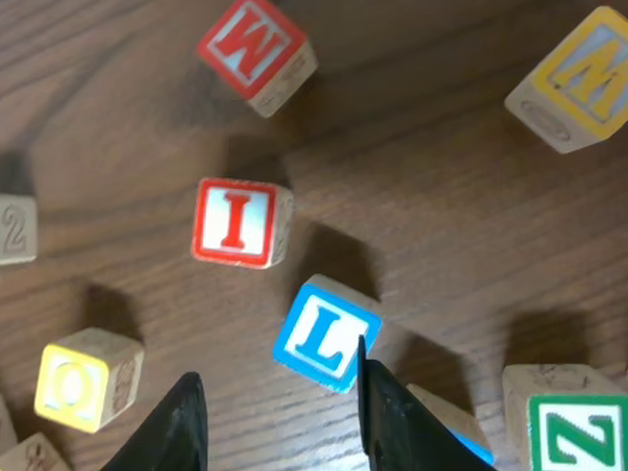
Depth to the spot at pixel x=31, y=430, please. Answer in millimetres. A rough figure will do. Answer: Around 210 millimeters
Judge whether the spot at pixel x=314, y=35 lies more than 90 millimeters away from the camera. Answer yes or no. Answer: Yes
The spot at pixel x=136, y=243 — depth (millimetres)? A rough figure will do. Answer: Around 200 millimeters
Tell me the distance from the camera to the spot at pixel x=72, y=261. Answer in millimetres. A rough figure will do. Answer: Around 205 millimeters
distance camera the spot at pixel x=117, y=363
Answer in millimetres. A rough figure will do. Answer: Around 179 millimeters
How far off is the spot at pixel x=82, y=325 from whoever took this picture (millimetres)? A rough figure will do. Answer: Around 205 millimeters
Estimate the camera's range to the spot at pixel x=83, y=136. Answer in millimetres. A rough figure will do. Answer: Around 202 millimeters
